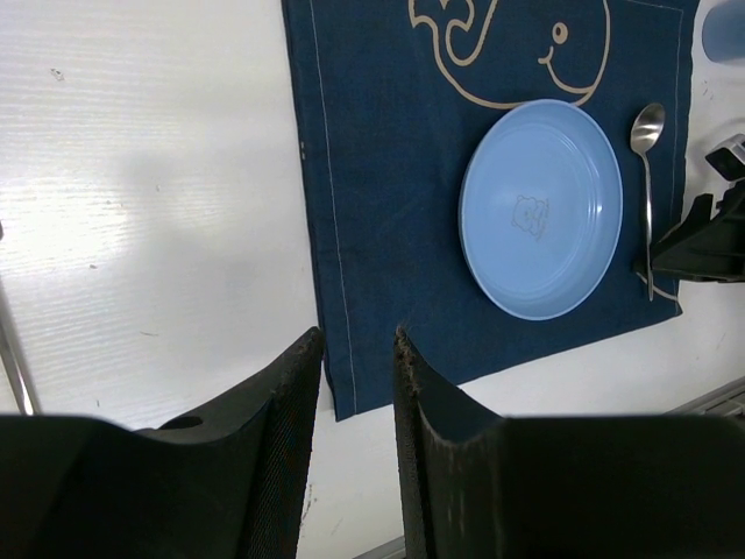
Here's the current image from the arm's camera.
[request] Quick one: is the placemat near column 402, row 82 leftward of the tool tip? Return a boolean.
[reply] false
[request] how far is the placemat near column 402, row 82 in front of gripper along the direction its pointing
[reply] 27 centimetres
